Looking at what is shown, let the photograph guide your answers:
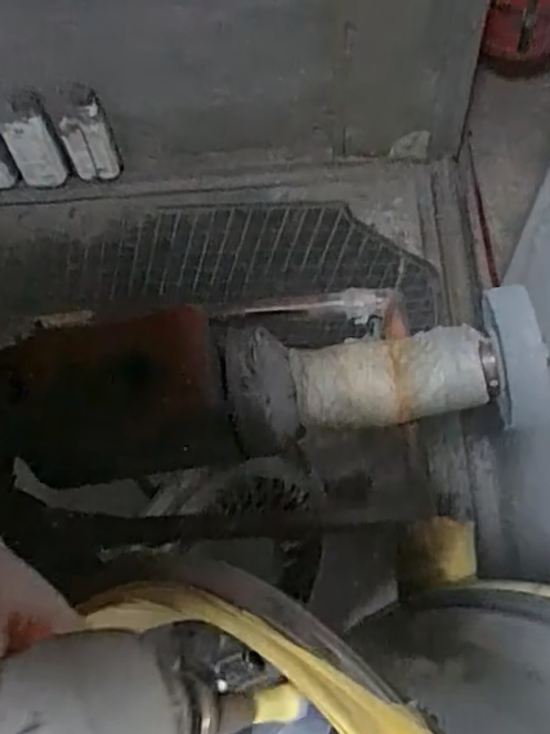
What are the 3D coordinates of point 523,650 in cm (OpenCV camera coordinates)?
(12.9, 14.7, 38.5)

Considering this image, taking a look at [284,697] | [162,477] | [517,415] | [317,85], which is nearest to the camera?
[284,697]

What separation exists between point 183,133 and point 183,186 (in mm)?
113

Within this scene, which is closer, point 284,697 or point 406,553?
point 284,697

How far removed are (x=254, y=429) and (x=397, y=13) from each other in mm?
1111

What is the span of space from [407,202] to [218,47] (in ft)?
1.75

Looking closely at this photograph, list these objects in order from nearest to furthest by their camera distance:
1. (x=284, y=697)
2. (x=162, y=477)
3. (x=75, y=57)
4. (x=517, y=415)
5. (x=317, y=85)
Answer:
(x=284, y=697)
(x=517, y=415)
(x=162, y=477)
(x=75, y=57)
(x=317, y=85)

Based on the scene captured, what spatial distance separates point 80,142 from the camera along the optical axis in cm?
139.7

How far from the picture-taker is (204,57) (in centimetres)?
136.0

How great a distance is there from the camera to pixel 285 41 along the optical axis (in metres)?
1.35

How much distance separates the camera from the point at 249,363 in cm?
49.2

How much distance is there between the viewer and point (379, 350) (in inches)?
20.86

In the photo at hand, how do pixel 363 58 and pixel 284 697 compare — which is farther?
pixel 363 58

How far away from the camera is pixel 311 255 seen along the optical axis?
1.54 meters

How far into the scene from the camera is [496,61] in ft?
4.69

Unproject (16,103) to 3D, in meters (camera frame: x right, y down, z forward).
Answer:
(-0.497, -0.508, 1.351)

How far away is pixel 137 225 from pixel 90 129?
235 millimetres

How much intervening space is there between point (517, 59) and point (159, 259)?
2.802 ft

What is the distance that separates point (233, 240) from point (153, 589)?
51.99 inches

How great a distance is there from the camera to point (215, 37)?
1318mm

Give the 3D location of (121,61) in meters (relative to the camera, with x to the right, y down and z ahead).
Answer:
(-0.294, -0.589, 1.342)

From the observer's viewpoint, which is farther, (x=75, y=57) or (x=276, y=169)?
(x=276, y=169)

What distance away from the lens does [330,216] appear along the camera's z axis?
1.50 metres
